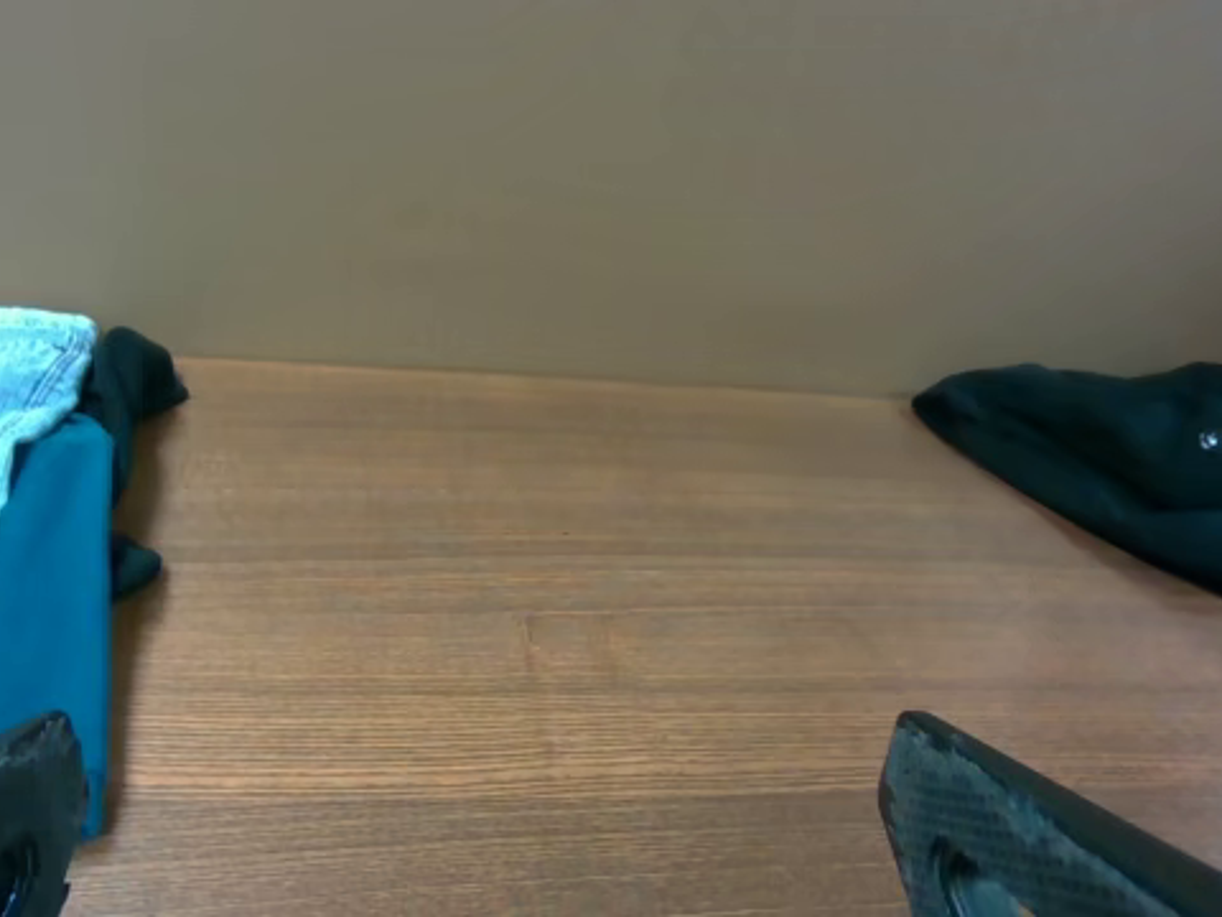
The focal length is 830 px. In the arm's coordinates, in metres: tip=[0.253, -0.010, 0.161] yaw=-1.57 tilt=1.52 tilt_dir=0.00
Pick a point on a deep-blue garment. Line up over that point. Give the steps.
Deep-blue garment: pixel (26, 666)
Where the gripper would land: below the picture
Gap right in the picture ≈ -0.152 m
Gap up in the picture ≈ 0.157 m
Picture right, in the arm's axes = (cos(yaw), sin(yaw)) = (cos(-1.57), sin(-1.57)) = (0.001, -1.000)
Picture up, in the arm's axes = (-sin(yaw), cos(yaw)) = (1.000, 0.001)
Move = gap right * picture right + gap up * picture up = -0.152 * (0.001, -1.000) + 0.157 * (1.000, 0.001) = (0.157, 0.152) m
Target = tip + move = (0.253, -0.010) + (0.157, 0.152) = (0.410, 0.142) m
Distance to move = sqrt(0.157^2 + 0.152^2) = 0.219 m
Already lined up (within 0.02 m)? 0.219 >= 0.02, so no
